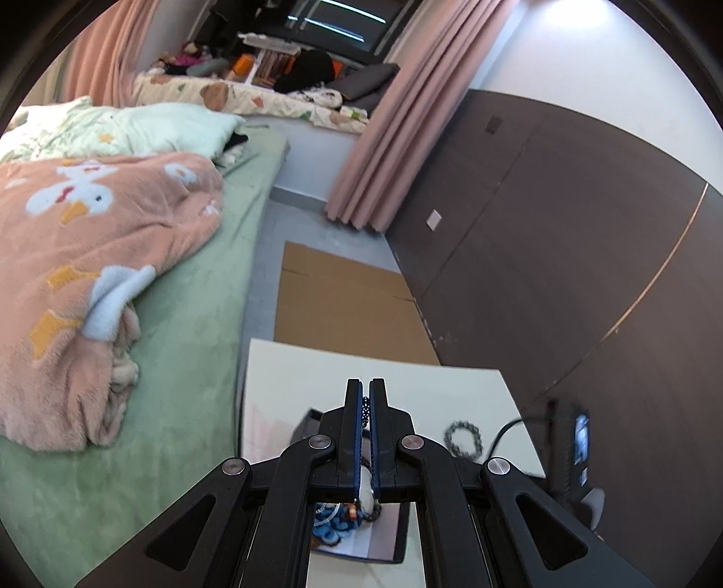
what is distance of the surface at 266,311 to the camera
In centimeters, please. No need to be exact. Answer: It's about 95 cm away.
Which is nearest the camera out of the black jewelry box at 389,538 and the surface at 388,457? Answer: The surface at 388,457.
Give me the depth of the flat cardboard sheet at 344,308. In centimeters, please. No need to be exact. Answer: About 114 cm.
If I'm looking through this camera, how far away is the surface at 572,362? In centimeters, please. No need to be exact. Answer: It's about 62 cm away.
